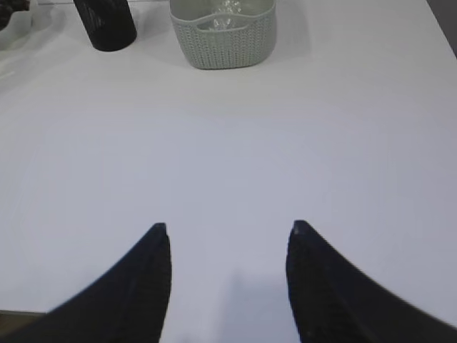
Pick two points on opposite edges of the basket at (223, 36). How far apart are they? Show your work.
Real size ≈ 14.7 cm
Edges: (176, 35), (275, 35)
Apparent size = 275 - 176 = 99 px
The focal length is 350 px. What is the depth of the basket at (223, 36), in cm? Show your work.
Distance = focal length × real size / apparent size = 350 × 14.7 / 99 = 52.0 cm
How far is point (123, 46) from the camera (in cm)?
59.3
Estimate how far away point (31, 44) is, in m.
0.62
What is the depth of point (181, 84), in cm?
52.8
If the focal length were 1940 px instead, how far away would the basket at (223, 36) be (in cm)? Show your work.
Distance = focal length × real size / apparent size = 1940 × 14.7 / 99 = 288.1 cm
